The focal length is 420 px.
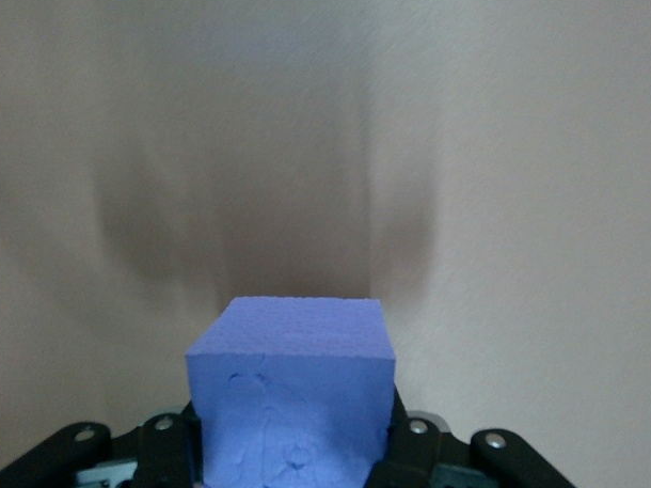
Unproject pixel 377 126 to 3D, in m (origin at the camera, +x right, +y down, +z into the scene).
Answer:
(0.021, -0.048, 0.170)

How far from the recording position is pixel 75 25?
166mm

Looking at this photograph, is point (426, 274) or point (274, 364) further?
point (426, 274)

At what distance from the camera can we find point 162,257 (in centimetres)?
18.4

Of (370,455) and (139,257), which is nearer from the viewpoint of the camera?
(370,455)

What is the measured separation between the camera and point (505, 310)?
0.184 metres

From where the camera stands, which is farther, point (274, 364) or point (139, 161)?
point (139, 161)

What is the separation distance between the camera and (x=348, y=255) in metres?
0.181

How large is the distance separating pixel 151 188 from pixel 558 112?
0.173 meters

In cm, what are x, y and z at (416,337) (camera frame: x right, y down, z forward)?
(4.2, 4.3, 18.8)

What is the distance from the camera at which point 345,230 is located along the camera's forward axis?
0.588 ft

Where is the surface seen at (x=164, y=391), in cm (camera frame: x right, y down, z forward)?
(-7.7, 7.1, 19.7)

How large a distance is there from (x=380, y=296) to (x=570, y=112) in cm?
10.9

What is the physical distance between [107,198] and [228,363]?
0.110 m

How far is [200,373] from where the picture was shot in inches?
4.46

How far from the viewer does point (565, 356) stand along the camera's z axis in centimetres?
18.8

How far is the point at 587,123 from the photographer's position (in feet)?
0.549

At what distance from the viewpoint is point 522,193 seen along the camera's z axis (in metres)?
0.174

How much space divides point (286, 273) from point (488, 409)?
115mm

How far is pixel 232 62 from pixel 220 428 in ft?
0.445

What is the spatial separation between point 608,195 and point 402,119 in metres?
0.094
